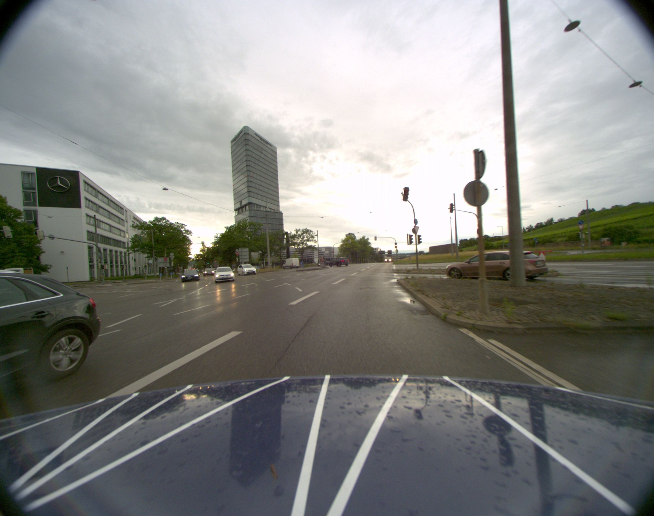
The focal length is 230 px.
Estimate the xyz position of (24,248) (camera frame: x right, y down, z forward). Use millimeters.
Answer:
(-48583, -1989, 36725)

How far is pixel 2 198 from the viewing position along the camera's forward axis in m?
36.2

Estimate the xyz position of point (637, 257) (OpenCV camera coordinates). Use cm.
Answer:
(2176, -20, 1614)

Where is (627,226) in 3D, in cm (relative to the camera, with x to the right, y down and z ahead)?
(6837, -773, 5255)

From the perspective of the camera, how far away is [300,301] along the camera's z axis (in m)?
9.07

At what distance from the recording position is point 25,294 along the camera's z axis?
307 centimetres

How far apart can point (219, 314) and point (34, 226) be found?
54.5 metres

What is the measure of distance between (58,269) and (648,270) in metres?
74.9

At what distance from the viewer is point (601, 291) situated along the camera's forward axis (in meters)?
6.87

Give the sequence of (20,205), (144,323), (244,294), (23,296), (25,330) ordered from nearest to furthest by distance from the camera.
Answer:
(25,330)
(23,296)
(144,323)
(244,294)
(20,205)

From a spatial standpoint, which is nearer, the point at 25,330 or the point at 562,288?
the point at 25,330

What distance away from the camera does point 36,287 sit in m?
3.24

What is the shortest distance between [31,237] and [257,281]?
4440 cm

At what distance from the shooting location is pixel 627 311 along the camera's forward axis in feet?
16.2

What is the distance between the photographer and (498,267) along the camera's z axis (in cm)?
1071

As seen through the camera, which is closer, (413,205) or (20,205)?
(413,205)

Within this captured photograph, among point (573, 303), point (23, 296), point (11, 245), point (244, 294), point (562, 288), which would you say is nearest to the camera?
point (23, 296)

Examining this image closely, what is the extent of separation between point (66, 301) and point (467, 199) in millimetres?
7456

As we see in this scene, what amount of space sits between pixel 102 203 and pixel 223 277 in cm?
5850

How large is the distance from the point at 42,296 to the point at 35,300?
0.16m

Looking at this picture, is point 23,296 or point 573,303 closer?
point 23,296

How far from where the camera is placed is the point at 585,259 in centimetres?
1850

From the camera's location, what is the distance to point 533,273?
382 inches
